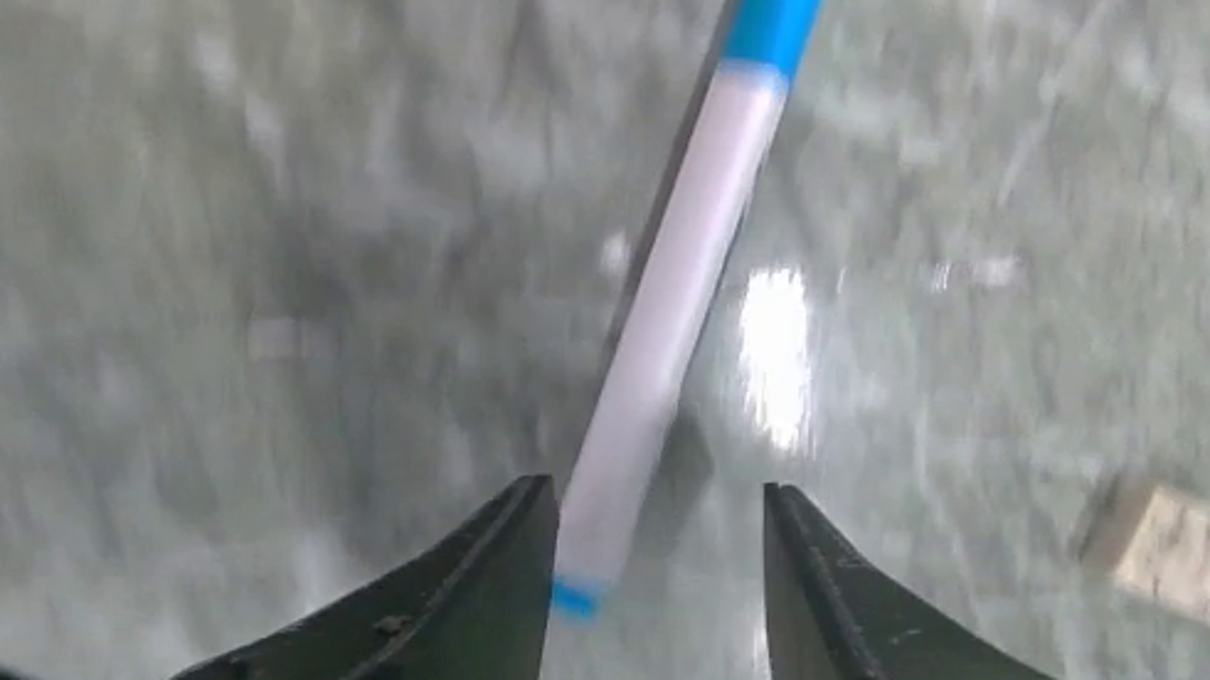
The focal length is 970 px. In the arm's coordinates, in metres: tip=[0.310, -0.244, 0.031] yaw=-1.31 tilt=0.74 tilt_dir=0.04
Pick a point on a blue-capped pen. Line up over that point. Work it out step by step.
Blue-capped pen: pixel (688, 272)
Where the gripper would land: (641, 473)
Gap right in the image ≈ 0.008 m
Gap up in the image ≈ 0.035 m
Image right, in the arm's axes = (cos(yaw), sin(yaw)) = (cos(-1.31), sin(-1.31)) = (0.258, -0.966)
Image up, in the arm's axes = (-sin(yaw), cos(yaw)) = (0.966, 0.258)
Move = gap right × image right + gap up × image up = 0.008 × (0.258, -0.966) + 0.035 × (0.966, 0.258) = (0.036, 0.001) m
Target = tip + move = (0.310, -0.244) + (0.036, 0.001) = (0.346, -0.243) m
Length of the move = √(0.036² + 0.001²) = 0.036 m
Lined up before the move (within 0.02 m)? 0.036 ≥ 0.02, so no
